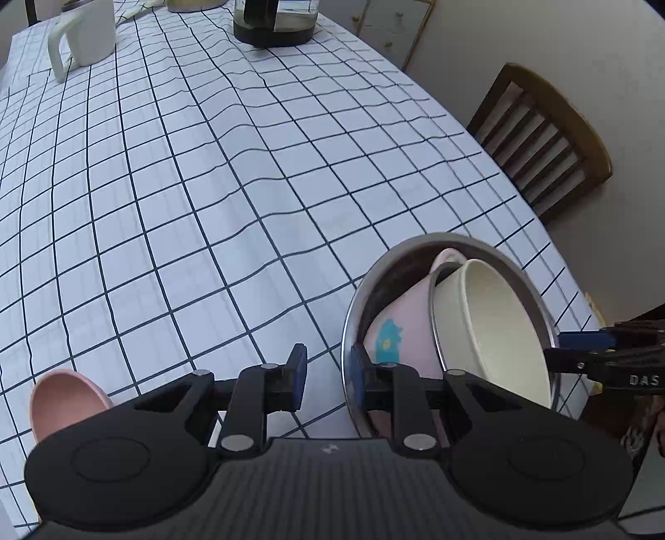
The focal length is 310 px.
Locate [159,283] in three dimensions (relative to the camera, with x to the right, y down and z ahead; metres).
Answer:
(-0.135, 0.006, 0.220)

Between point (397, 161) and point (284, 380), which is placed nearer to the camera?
point (284, 380)

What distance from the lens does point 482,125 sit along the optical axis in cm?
87.2

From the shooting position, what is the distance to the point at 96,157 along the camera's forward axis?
0.250 meters

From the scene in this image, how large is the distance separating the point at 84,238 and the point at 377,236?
274mm

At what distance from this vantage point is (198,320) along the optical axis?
217 millimetres

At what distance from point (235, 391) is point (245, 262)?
0.561 ft

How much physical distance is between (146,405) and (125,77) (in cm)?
47.1

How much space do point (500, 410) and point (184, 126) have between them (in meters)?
0.363

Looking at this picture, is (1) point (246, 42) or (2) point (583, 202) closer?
(1) point (246, 42)

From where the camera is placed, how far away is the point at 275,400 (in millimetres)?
90

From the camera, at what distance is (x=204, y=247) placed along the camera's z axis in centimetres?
24.1

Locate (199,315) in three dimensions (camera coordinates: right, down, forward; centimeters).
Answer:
(-9.8, 3.0, 21.9)

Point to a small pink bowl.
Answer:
(62,398)

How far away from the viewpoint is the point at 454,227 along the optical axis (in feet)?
0.996

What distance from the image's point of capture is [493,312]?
0.182 m

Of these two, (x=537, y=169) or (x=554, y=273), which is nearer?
(x=554, y=273)

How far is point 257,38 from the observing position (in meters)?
0.365
